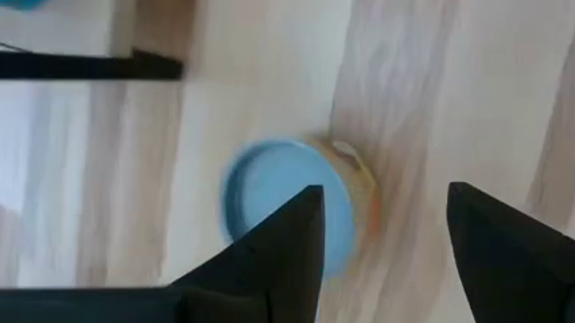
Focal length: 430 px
Please tell me the depth of the small can at (280,165) as seen from the camera. A rough figure will do. Answer: 7 inches, roughly.
Where does the small can at (280,165) sit, left or right, with respect to the gripper? Answer: Looks like left.
